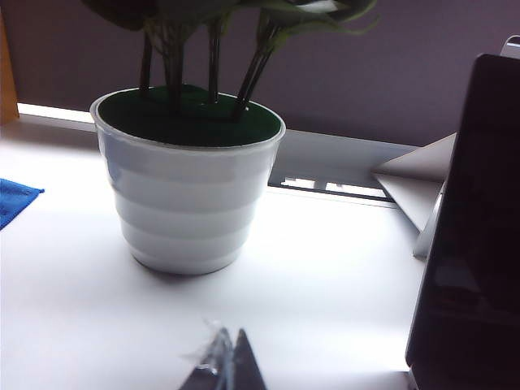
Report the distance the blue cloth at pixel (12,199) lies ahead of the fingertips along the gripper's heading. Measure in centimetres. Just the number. 27.6
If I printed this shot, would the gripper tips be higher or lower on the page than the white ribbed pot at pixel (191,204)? lower
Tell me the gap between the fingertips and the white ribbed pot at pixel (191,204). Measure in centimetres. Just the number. 19.7
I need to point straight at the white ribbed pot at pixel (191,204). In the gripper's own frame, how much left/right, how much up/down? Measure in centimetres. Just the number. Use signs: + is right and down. -5.0, 6.3
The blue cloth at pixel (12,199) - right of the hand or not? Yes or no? no
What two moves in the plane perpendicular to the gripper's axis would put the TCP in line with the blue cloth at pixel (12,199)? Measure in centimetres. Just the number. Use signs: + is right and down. -26.4, 11.5
